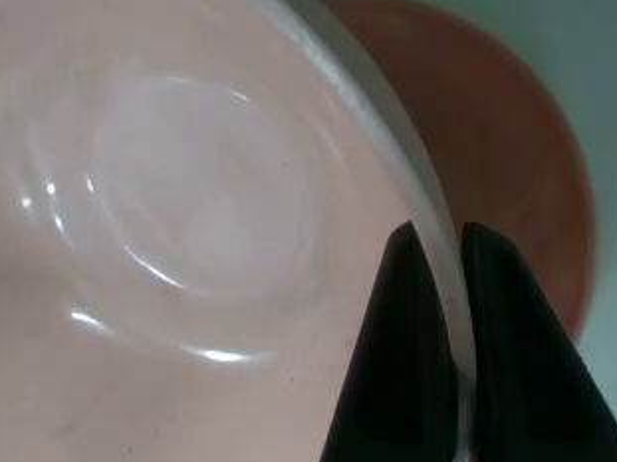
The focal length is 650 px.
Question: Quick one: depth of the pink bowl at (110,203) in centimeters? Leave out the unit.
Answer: 17.5

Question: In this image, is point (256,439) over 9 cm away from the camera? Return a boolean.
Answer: True

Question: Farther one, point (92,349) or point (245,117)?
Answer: point (92,349)

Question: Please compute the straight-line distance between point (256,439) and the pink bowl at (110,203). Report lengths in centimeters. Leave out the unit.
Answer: 7.0

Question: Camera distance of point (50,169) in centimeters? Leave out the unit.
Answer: 17.3

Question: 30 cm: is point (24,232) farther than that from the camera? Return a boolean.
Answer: False

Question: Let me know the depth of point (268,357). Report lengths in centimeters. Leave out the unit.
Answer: 16.9

